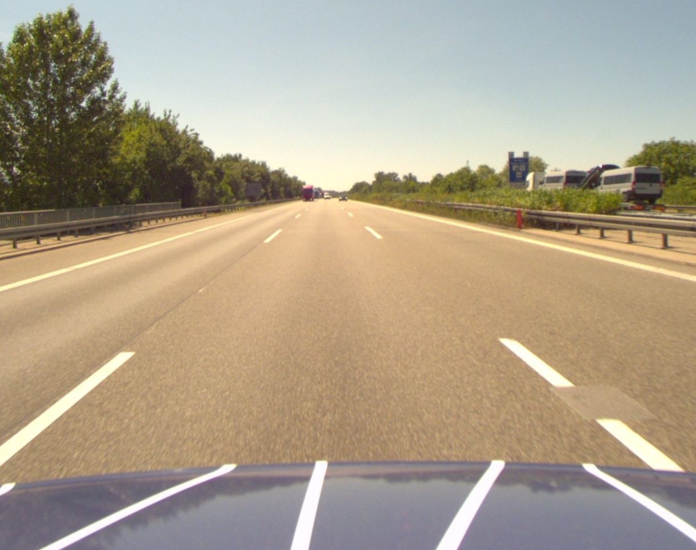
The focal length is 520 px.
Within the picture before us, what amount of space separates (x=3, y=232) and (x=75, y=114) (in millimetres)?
9121

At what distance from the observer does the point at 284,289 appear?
924 cm

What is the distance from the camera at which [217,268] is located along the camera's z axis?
38.8ft

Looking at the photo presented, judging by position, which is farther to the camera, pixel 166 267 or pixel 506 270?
pixel 166 267

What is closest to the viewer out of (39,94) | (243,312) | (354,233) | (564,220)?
(243,312)

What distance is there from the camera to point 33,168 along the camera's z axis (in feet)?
80.4

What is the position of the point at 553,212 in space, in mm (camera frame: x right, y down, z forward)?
(6880, -2181, 17950)

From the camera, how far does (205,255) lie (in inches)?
576

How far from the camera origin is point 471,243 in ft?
51.5

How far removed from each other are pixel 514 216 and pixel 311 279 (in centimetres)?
1200

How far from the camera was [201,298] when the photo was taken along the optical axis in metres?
8.57

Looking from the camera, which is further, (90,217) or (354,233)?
(90,217)

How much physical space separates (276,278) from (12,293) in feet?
16.0

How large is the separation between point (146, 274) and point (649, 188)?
33083 mm

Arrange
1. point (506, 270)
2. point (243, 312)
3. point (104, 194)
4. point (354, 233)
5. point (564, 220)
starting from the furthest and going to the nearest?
point (104, 194)
point (354, 233)
point (564, 220)
point (506, 270)
point (243, 312)

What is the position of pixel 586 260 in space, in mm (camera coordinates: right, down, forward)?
(5108, -363, 11642)

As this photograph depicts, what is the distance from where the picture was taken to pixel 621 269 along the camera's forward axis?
34.1 feet

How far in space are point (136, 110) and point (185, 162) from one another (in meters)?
12.5

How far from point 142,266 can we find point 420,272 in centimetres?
669

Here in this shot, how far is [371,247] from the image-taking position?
15.6m

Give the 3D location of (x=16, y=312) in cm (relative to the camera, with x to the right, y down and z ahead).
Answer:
(-508, 55, 783)

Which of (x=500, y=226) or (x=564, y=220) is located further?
(x=500, y=226)

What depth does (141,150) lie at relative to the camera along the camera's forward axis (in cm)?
3328
